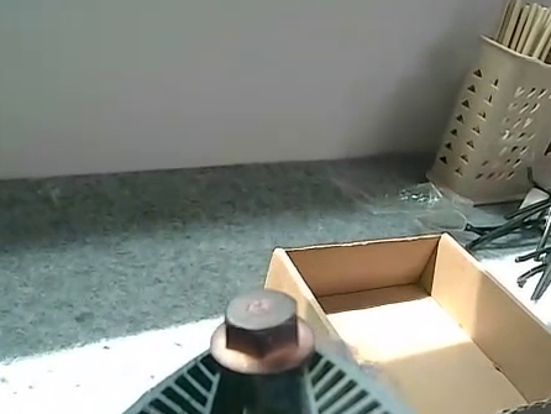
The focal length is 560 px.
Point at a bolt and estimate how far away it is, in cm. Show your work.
Position in the image: (261, 321)
Edges: (225, 325), (297, 320)
Size in pixels = sqrt((297 - 225)^2 + (325 - 320)^2) = 72 px
Physical size ≈ 1.5 cm
Depth = focal length * physical size / size in pixels = 560 * 1.5 / 72 = 11.7 cm
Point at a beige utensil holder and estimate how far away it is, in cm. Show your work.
Position in the image: (521, 106)
Edges: (487, 201), (544, 63)
Size in pixels = sqrt((544 - 487)^2 + (201 - 63)^2) = 149 px
Physical size ≈ 14.6 cm
Depth = focal length * physical size / size in pixels = 560 * 14.6 / 149 = 54.9 cm
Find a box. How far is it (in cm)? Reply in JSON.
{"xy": [420, 315], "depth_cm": 42.3}
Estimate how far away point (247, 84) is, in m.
0.507
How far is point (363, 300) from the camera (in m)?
0.422
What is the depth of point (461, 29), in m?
0.584
